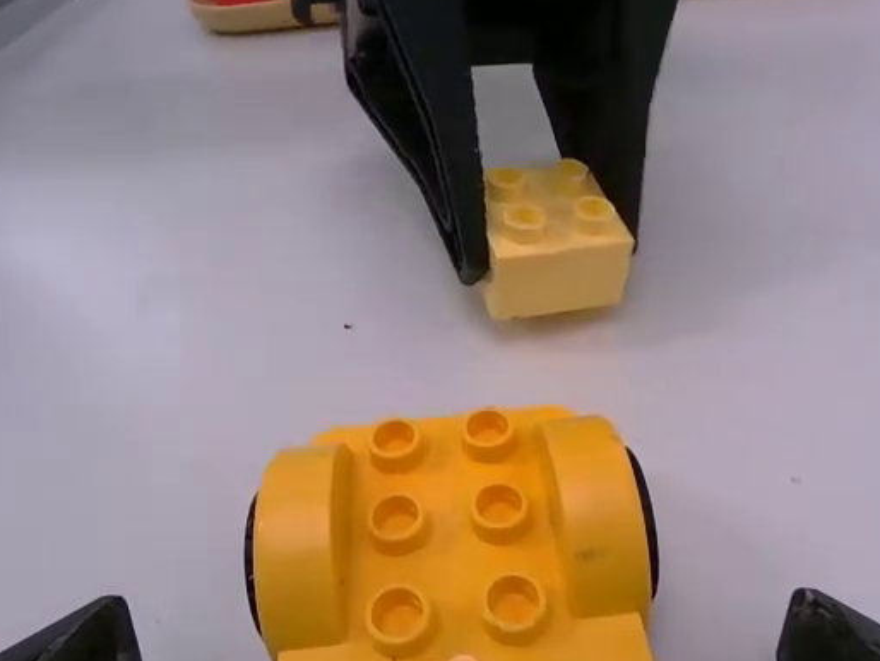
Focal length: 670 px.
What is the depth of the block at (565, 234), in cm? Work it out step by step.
Actual size ~ 3.2 cm
Opposite edges: (490, 245), (626, 227)
Size in the image = sqrt((626 - 490)**2 + (245 - 227)**2) = 137 px
Distance = focal length * actual size / size in the image = 670 * 3.2 / 137 = 15.6 cm
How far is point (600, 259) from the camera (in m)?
0.154
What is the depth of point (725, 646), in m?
0.110
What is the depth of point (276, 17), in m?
0.354
